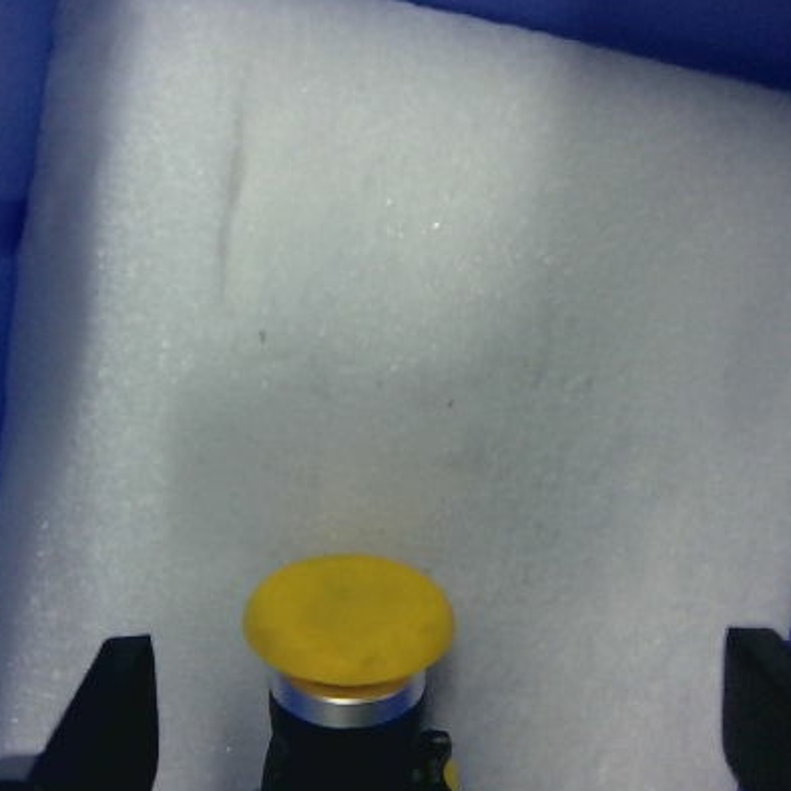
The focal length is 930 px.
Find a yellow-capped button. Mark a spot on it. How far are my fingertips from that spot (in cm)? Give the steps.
Where the fingertips would meet: pixel (433, 656), depth: about 16.0 cm
Yellow-capped button: pixel (348, 619), depth: about 16.8 cm
Forward = object depth - fingertip depth = 16.8 - 16.0 = 0.8 cm
Right of the fingertips: about -1.5 cm
Down from the fingertips: about -0.4 cm
Total distance = sqrt(forward^2 + right^2 + down^2) = sqrt(0.8^2 + (-1.5)^2 + (-0.4)^2) = 1.7 cm
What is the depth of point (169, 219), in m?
0.183
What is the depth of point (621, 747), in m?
0.197
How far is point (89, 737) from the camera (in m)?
0.115
